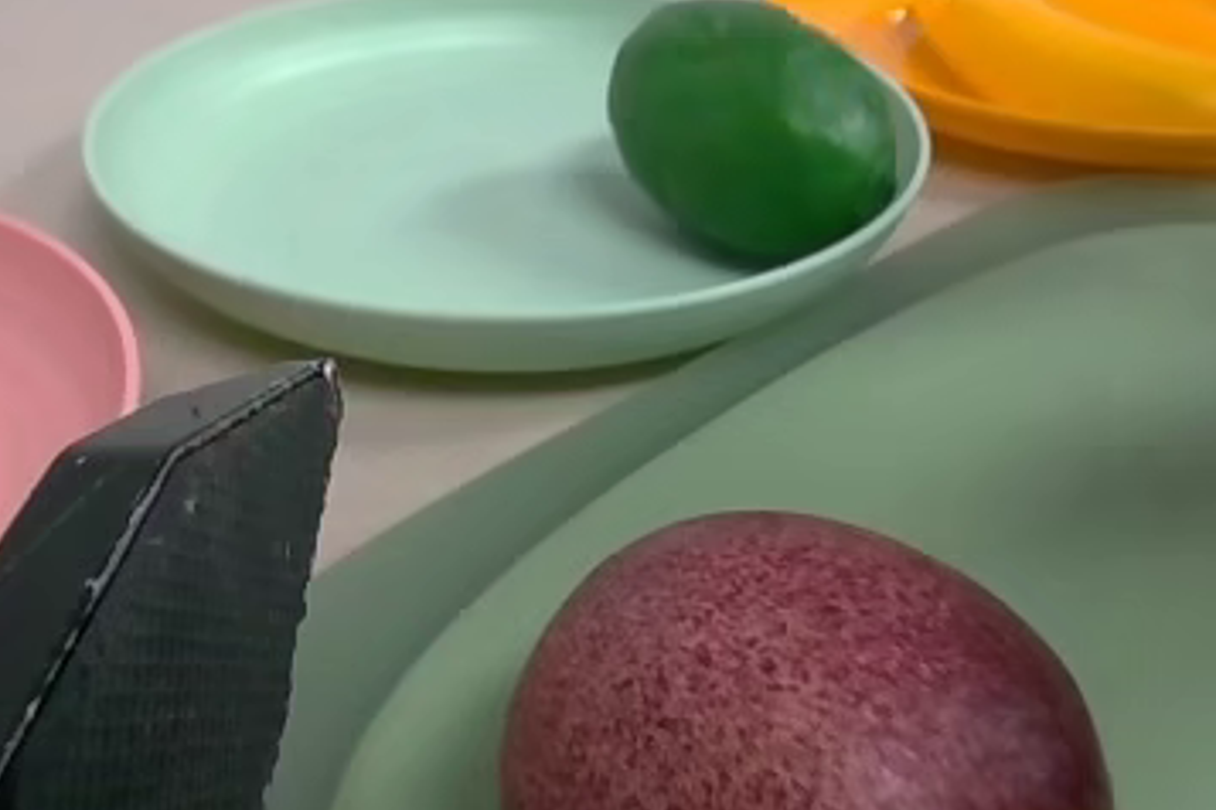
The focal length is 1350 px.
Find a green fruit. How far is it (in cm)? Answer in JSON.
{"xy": [757, 131], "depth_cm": 29.0}
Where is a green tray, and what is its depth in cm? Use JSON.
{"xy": [1013, 399], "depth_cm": 26.1}
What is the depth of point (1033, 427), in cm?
25.3
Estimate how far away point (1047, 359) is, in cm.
27.4
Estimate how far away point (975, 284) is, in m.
0.30
